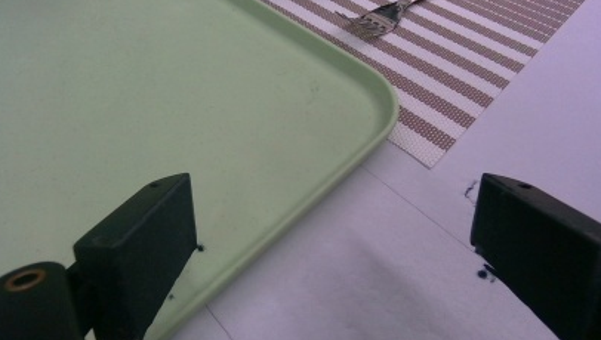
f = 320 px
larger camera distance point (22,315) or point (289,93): point (289,93)
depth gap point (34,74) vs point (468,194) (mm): 31
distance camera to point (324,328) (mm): 121
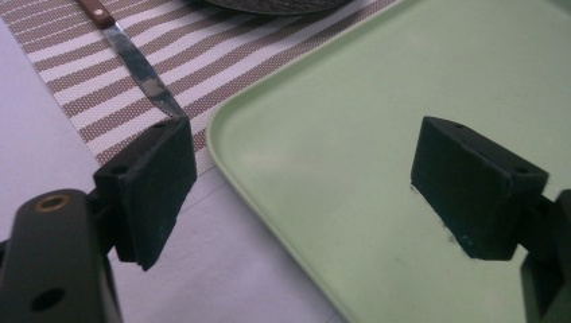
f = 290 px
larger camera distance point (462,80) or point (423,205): point (462,80)
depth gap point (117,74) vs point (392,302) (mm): 50
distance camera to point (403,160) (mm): 192
